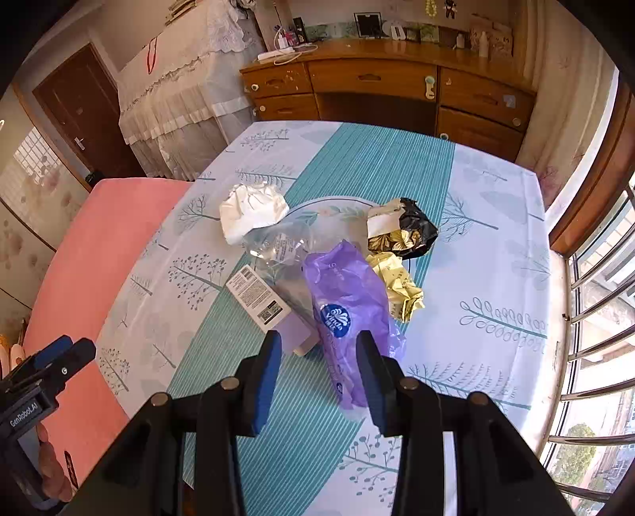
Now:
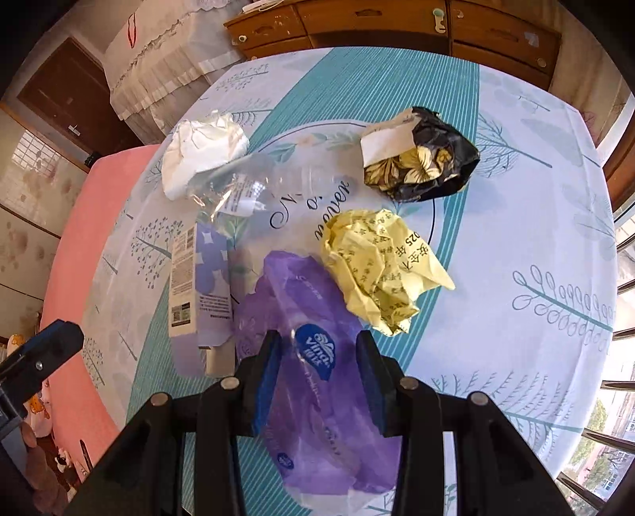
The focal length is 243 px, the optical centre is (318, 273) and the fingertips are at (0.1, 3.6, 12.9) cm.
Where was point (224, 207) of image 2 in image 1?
[275, 257]
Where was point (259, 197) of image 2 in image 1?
[297, 252]
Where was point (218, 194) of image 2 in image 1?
[267, 246]
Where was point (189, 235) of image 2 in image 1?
[243, 273]
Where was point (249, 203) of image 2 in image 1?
[291, 256]
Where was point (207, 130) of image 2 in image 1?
[259, 195]
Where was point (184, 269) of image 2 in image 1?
[244, 296]
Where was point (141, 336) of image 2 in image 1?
[182, 349]
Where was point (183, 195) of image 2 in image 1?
[239, 243]
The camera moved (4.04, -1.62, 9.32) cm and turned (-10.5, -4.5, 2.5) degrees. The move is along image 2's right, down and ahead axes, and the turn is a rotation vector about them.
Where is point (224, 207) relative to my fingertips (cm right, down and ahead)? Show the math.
Same point in image 1: (275, 257)
Lens distortion: too large to triangulate
Depth by eye ≈ 16.4 cm
Right of the camera ≈ -6.9 cm
Down from the camera ≈ -4.8 cm
From the fingertips = (right, down, depth) − fingertips = (-6.9, -4.8, 16.4) − (0.1, 3.6, 12.9) = (-7.0, -8.4, 3.5) cm
Between the fingers? no
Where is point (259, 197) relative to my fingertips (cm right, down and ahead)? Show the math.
Same point in image 1: (297, 252)
Lens distortion: small
Corrected for the turn = (297, 252) rotated by (10.5, 4.5, -2.5) degrees = (314, 207)
Shift in x = 314 − 259 = 55 px
Pixels from centre = 314 − 318 = -4 px
Depth = (focal length × move right − pixels from centre × move ahead) ÷ shift = (243 × 4.04 − (-4) × 9.32) ÷ 55 = (981.72 − (-37.28)) ÷ 55 = 1019 ÷ 55 = 18.5 cm
Right of the camera ≈ -4.8 cm
Down from the camera ≈ -6.1 cm
From the fingertips = (right, down, depth) − fingertips = (-4.8, -6.1, 18.5) − (0.1, 3.6, 12.9) = (-4.9, -9.7, 5.6) cm
Between the fingers? no
